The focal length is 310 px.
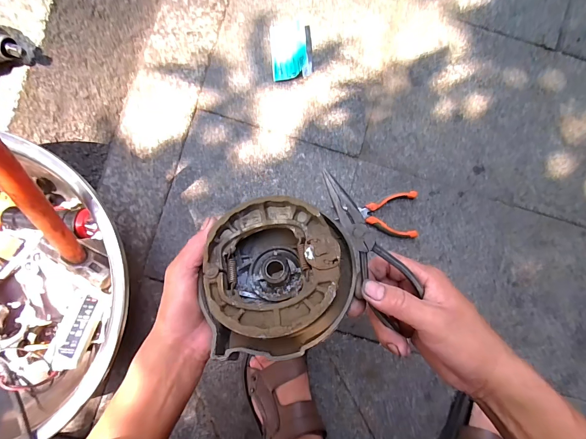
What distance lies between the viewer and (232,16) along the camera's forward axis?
556 millimetres

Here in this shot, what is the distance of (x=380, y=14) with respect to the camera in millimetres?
570

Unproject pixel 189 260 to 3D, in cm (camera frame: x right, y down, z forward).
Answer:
(-9.7, 3.8, 29.3)

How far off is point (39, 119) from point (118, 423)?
0.506 m

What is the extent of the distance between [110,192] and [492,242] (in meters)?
0.677

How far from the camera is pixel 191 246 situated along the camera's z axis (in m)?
0.297

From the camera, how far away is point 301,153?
556 millimetres

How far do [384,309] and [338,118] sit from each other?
39.5cm

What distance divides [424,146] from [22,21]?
71.8 cm

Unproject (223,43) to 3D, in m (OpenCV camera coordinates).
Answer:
(-0.123, -0.311, 0.553)

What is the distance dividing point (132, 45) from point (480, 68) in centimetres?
62.3

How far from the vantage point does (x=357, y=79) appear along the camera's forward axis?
0.564 metres

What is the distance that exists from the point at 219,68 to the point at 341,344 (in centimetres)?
52.6

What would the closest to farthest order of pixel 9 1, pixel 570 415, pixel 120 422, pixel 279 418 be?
1. pixel 570 415
2. pixel 120 422
3. pixel 279 418
4. pixel 9 1

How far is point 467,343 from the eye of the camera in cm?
23.9

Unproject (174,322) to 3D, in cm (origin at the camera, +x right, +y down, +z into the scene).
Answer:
(-10.5, 9.2, 28.0)

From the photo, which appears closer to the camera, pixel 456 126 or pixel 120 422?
pixel 120 422

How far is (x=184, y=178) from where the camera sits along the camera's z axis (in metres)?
0.540

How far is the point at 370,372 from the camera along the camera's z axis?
21.09 inches

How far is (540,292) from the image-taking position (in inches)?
22.29

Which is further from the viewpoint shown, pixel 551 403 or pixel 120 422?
pixel 120 422

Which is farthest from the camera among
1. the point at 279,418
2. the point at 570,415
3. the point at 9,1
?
the point at 9,1
